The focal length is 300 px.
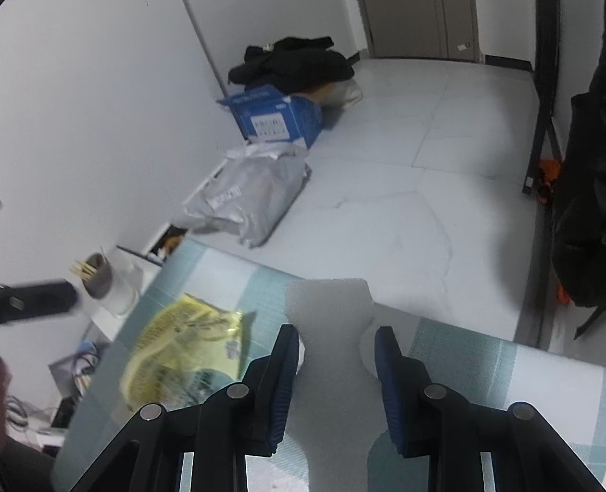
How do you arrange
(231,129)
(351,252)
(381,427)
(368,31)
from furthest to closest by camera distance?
1. (368,31)
2. (231,129)
3. (351,252)
4. (381,427)

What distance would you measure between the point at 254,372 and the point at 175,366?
14.7cm

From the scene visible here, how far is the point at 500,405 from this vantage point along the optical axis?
0.130m

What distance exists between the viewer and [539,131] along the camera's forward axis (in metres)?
0.534

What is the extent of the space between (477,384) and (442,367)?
2.6 centimetres

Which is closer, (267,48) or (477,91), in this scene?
(267,48)

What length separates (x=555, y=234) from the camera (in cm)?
29.6

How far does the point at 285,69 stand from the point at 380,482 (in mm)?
1109

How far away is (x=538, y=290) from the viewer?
518 mm

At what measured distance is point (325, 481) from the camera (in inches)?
3.26

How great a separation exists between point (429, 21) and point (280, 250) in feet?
6.363

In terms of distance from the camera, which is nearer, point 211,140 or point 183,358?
point 183,358

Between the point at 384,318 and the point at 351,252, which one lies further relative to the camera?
the point at 351,252

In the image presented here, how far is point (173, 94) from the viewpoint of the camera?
907mm

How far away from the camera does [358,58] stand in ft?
6.424

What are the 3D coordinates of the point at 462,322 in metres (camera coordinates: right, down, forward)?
(0.345, 0.167, 0.566)

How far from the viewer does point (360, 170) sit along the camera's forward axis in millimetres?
1013

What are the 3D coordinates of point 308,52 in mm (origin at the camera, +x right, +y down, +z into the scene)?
(-2, -739, 959)

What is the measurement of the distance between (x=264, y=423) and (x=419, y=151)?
3.615 ft

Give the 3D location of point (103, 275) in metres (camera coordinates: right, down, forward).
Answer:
(-0.544, 0.071, 0.667)

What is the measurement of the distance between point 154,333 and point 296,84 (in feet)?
3.314

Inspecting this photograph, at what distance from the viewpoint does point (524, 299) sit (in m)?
0.524

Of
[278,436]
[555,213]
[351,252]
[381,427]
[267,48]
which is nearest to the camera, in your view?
[278,436]
